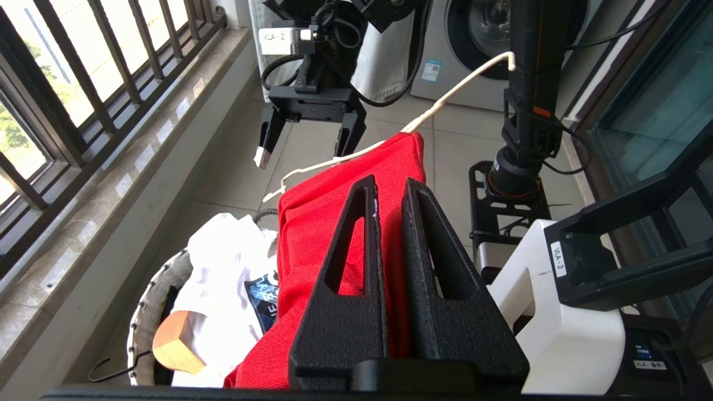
the point at (463, 52) distance to camera: 1484 mm
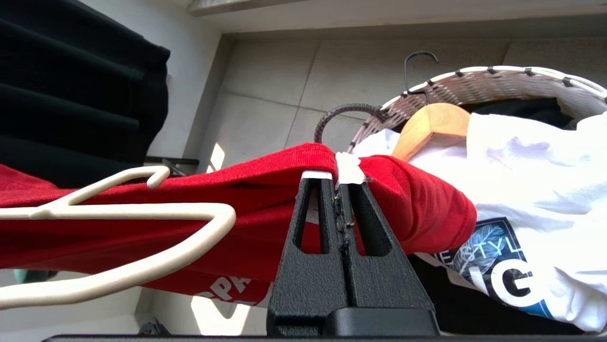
the point at (500, 178) distance to camera: 348 mm
